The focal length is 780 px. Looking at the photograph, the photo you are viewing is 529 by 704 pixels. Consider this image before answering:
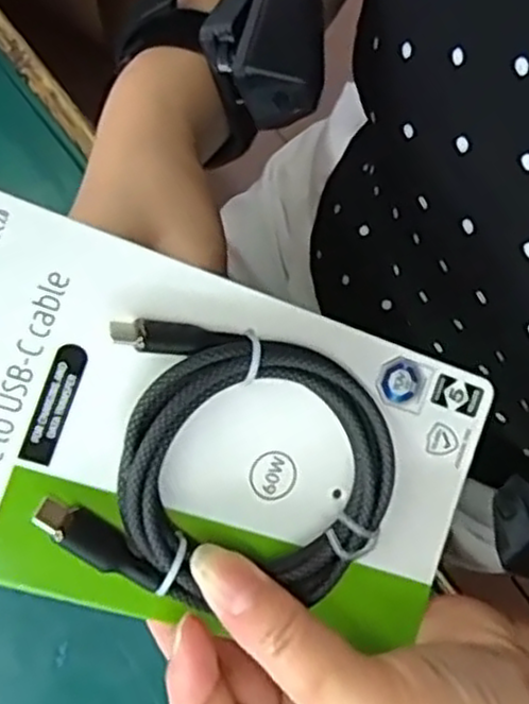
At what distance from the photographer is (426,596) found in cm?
25.6

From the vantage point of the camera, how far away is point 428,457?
25.4 cm

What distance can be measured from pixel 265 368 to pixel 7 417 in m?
0.07

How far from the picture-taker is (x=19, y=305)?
0.21 m

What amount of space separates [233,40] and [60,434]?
6.36 inches

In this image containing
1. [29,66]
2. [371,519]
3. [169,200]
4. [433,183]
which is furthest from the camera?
[29,66]

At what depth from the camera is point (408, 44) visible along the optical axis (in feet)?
0.93

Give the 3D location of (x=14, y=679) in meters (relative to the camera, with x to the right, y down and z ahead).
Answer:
(-0.107, 0.139, 0.340)

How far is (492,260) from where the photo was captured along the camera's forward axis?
0.28m

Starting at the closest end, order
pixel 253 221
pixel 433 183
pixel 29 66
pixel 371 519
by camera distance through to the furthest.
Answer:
1. pixel 371 519
2. pixel 433 183
3. pixel 29 66
4. pixel 253 221

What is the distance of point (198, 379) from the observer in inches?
8.53

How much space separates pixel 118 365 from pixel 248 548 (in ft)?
0.22

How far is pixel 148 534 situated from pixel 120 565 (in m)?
0.01

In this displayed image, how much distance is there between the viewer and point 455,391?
25.4cm

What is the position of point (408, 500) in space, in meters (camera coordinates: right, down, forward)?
(0.046, 0.047, 0.255)

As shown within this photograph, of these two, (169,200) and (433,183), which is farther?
(433,183)

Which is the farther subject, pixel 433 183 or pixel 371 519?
pixel 433 183

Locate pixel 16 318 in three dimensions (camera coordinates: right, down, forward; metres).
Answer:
(-0.068, -0.009, 0.211)

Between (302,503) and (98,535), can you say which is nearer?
(98,535)

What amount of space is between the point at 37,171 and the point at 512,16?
23.6cm

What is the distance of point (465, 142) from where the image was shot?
273 millimetres

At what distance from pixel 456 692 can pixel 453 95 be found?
19.0 cm

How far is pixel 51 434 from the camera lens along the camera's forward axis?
0.710ft
